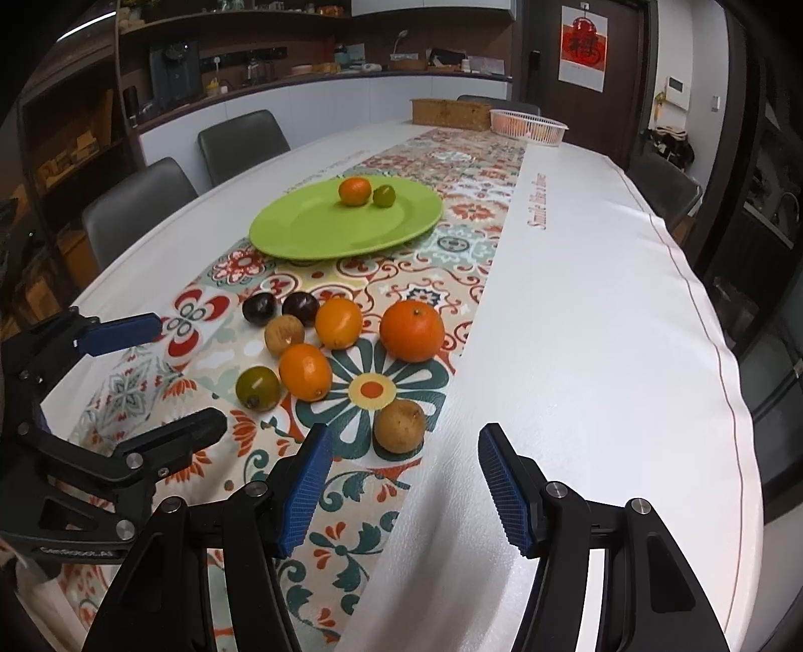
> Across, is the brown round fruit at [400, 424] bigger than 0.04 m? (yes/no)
No
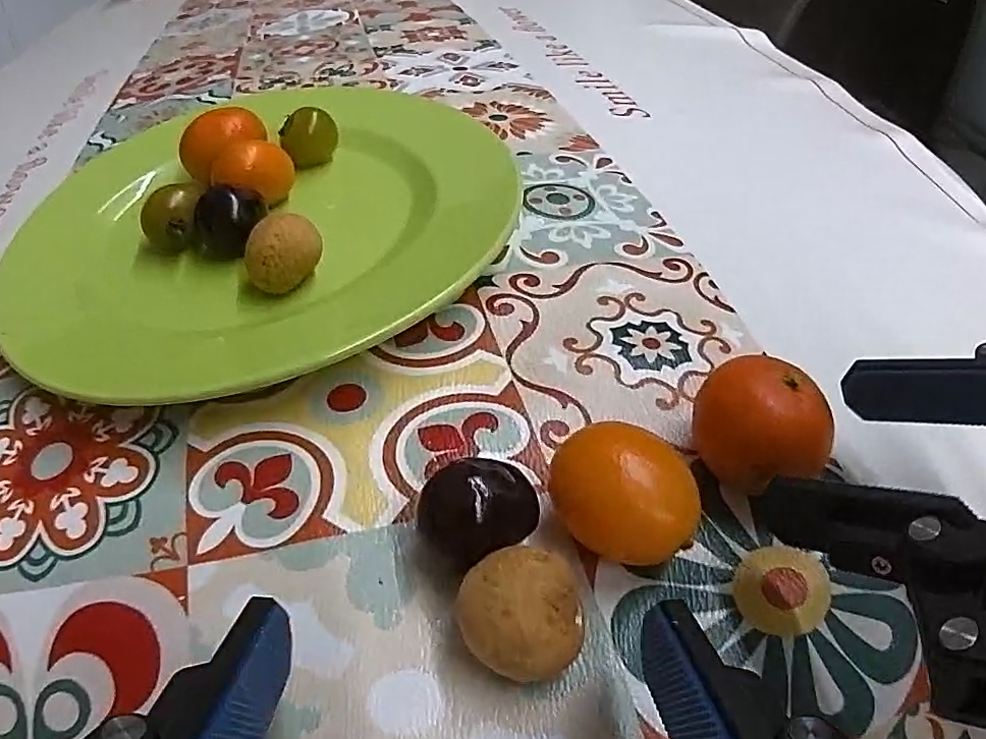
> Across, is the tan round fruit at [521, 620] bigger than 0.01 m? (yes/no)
Yes
